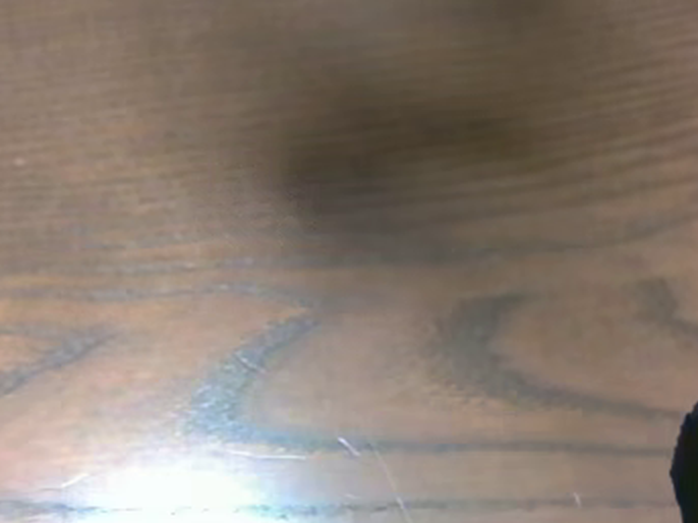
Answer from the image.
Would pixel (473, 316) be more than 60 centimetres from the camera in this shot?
No.
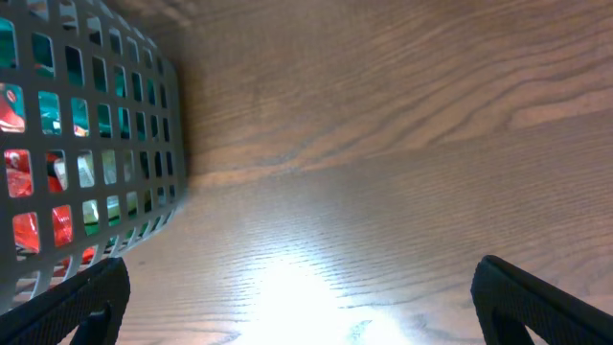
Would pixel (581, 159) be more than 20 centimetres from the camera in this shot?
Yes.
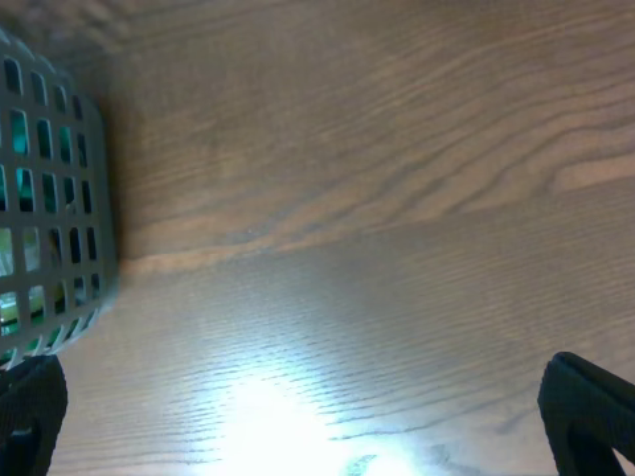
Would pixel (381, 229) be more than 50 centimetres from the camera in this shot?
No.
